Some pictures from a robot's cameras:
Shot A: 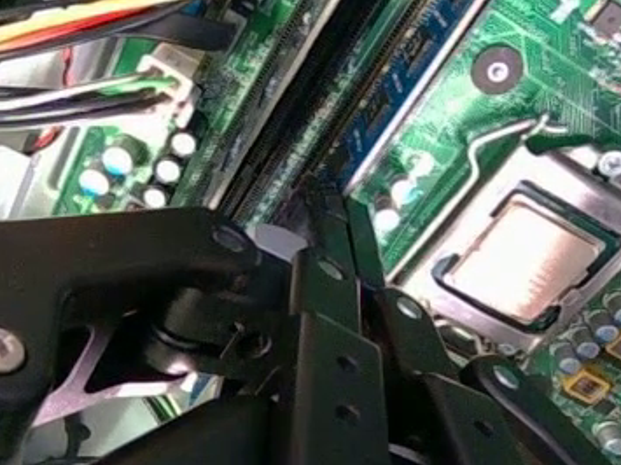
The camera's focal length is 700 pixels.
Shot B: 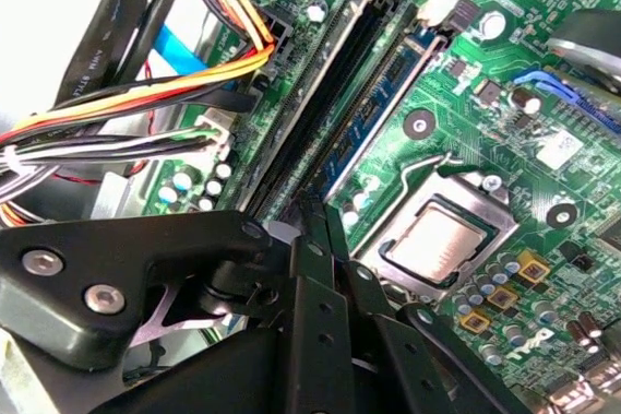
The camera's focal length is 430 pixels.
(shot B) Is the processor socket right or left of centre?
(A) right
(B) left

A

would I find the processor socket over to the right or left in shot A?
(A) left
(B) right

B

